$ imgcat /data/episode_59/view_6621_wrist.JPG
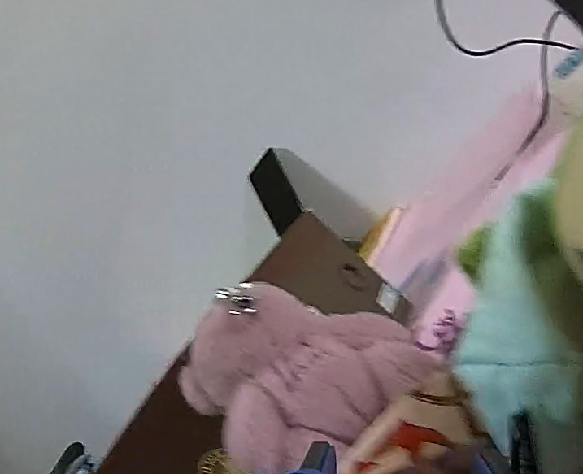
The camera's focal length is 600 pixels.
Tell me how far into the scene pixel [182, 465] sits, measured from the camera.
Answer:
32.0 centimetres
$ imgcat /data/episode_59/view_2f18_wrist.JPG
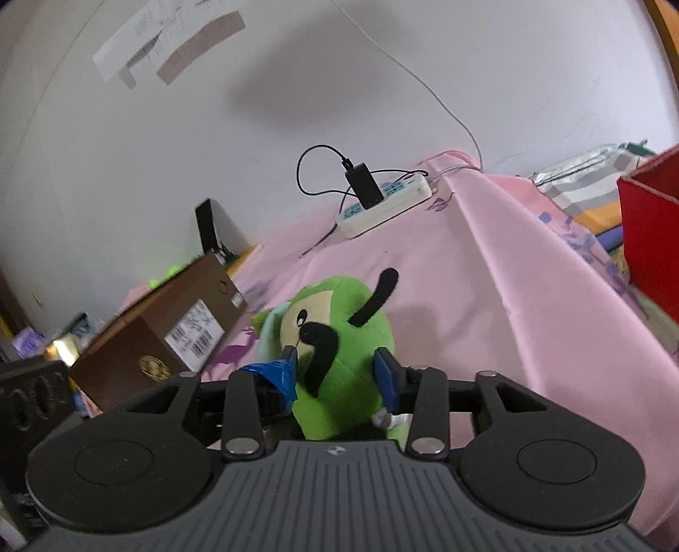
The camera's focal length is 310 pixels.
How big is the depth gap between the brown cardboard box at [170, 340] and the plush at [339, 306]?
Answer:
17.2 centimetres
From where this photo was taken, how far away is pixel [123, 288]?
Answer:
106.9 centimetres
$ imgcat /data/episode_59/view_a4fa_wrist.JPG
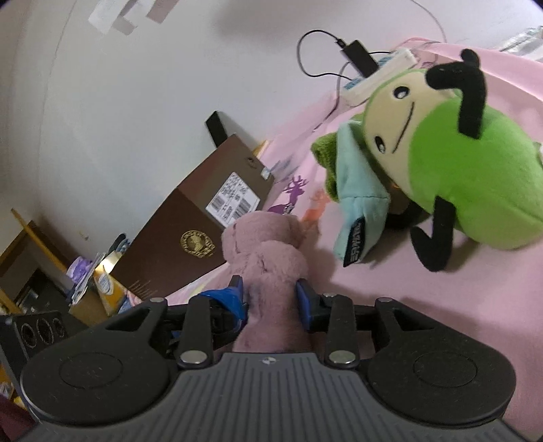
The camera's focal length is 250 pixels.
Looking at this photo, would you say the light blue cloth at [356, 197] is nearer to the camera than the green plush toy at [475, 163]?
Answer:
no
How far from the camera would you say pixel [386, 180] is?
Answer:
13.5 centimetres
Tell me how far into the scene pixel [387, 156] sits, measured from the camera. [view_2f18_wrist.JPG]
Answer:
73.3 centimetres
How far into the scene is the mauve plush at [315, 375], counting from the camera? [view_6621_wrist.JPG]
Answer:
23.4 centimetres
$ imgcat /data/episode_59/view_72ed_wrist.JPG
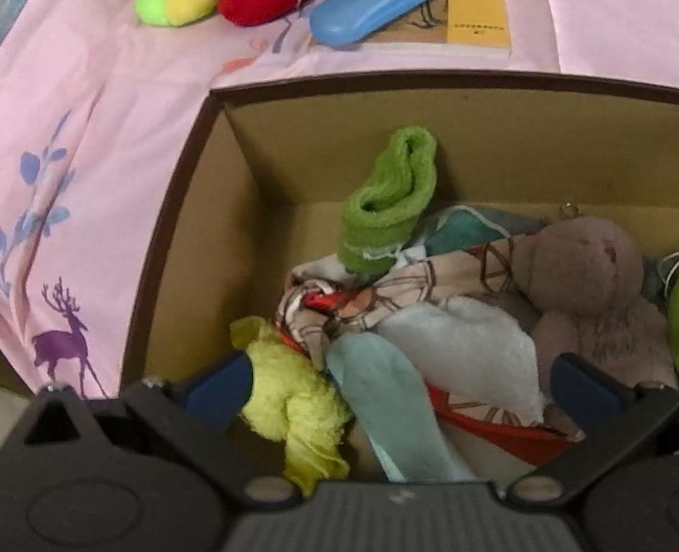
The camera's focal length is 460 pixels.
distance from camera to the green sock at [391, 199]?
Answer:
22.4 centimetres
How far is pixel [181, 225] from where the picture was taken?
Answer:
20.0 centimetres
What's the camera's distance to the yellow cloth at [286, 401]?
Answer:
20.7 centimetres
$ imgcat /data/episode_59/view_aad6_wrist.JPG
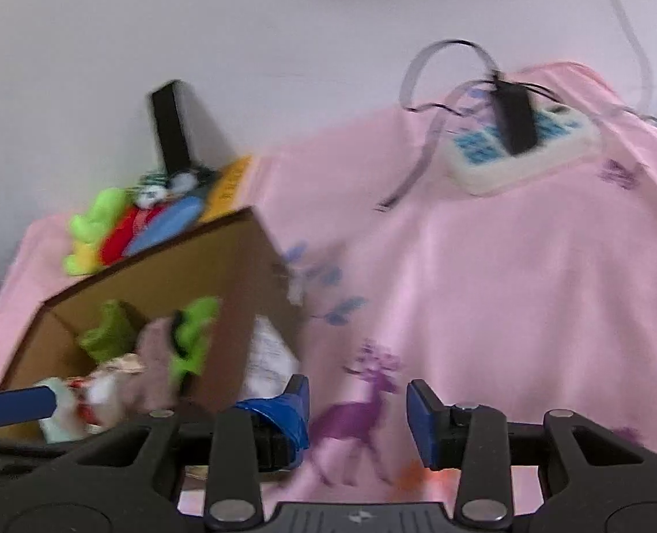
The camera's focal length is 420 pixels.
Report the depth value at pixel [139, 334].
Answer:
46.5 centimetres
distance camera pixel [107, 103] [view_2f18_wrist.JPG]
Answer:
71.8 centimetres
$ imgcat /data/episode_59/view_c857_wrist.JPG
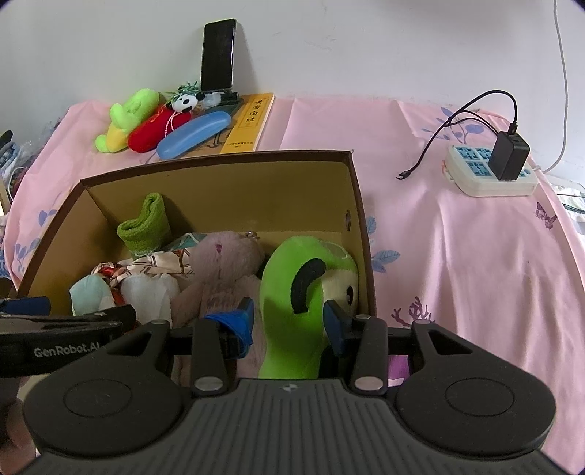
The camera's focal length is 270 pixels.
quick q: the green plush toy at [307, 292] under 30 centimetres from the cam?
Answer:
yes
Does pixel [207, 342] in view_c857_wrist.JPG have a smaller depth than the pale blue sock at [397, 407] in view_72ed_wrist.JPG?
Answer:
yes
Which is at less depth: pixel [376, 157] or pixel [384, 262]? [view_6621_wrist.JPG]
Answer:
pixel [384, 262]
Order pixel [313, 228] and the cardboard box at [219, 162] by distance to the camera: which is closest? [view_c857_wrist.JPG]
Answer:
the cardboard box at [219, 162]
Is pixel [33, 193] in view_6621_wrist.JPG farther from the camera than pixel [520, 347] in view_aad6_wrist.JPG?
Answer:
yes
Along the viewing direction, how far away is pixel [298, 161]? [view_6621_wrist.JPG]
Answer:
88.5 centimetres
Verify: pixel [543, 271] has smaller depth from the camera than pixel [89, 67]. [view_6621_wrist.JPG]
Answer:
yes
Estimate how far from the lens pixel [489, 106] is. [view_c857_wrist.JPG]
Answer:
47.5 centimetres
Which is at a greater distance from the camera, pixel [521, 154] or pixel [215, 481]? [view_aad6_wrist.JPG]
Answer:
pixel [521, 154]
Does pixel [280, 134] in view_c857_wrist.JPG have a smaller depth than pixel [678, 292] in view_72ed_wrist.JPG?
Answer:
no
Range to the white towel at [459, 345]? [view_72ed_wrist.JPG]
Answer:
18.9 centimetres
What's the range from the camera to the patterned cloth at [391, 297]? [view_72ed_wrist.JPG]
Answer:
22.1 centimetres
